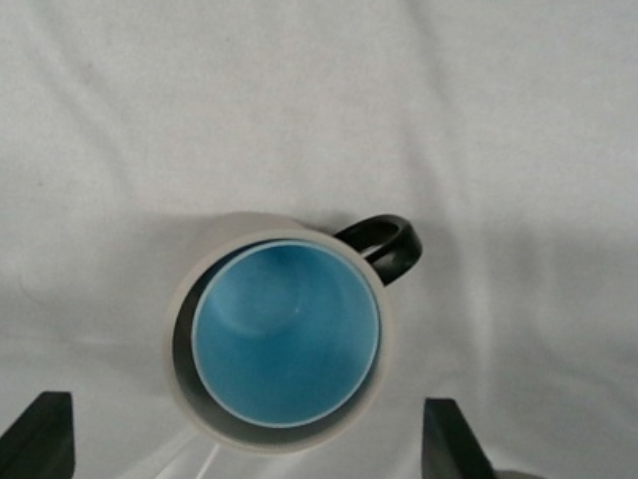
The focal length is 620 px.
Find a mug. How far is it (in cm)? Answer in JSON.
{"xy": [277, 346], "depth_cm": 31.1}
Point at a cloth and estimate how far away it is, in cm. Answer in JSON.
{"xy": [77, 35], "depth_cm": 30.1}
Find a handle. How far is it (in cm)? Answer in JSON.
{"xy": [398, 255], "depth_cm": 26.3}
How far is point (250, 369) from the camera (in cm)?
28.8
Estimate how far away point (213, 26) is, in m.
0.312
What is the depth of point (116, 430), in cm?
32.3
